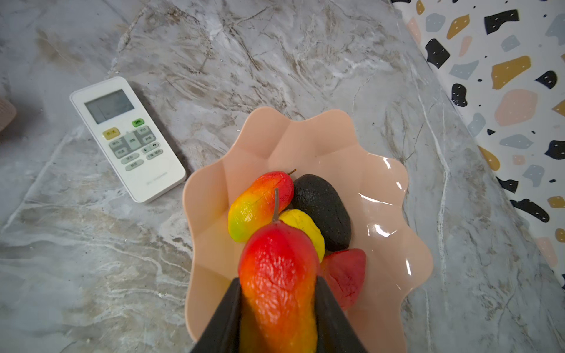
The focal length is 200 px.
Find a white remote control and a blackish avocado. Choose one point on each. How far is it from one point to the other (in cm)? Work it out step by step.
White remote control: at (148, 167), depth ≈ 20.3 cm
Blackish avocado: at (316, 200), depth ≈ 20.9 cm
Gap across the image ≈ 17.6 cm
Depth gap = 20.9 − 20.3 = 0.6 cm
Total distance = √(gap across the image² + depth gap²) = √(17.6² + 0.6²) = 17.6 cm
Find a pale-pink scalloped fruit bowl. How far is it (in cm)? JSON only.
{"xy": [315, 146], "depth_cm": 24.5}
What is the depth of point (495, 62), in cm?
36.7
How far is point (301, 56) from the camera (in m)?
0.325
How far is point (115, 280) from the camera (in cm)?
18.6
